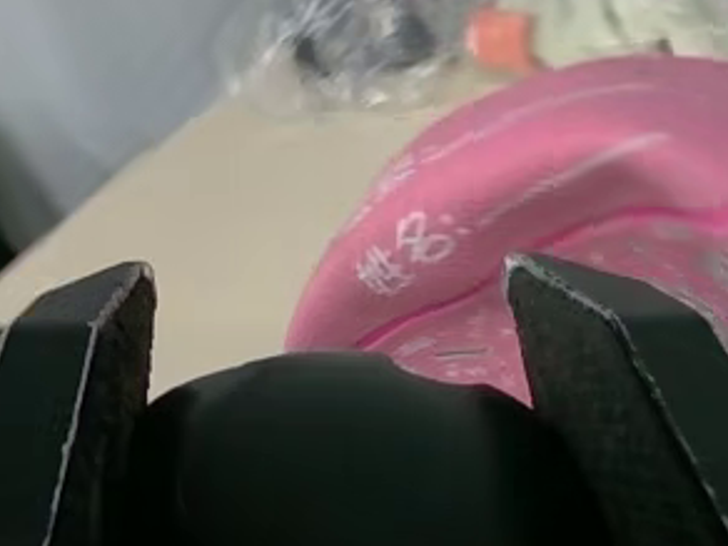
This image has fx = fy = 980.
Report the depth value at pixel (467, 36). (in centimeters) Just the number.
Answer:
71.9
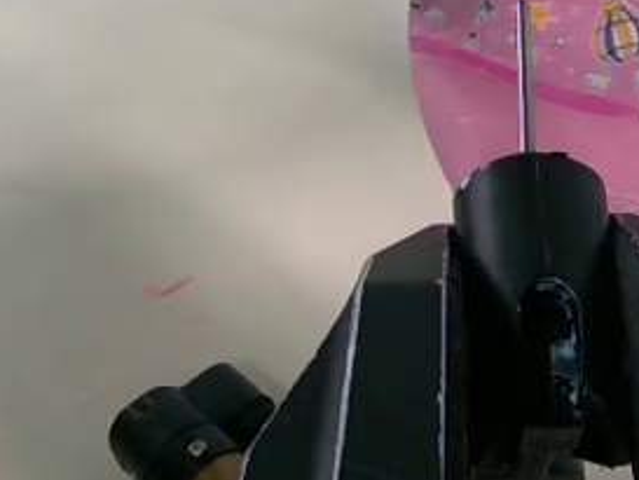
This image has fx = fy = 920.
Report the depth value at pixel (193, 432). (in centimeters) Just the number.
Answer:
28.2
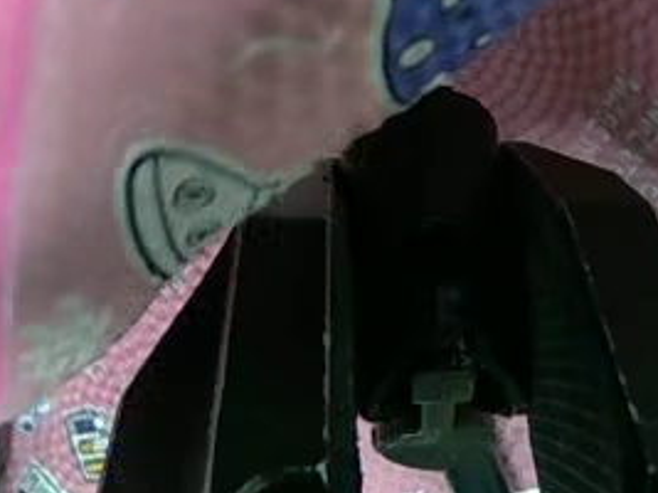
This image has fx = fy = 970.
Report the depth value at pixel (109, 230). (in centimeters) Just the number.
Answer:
6.2
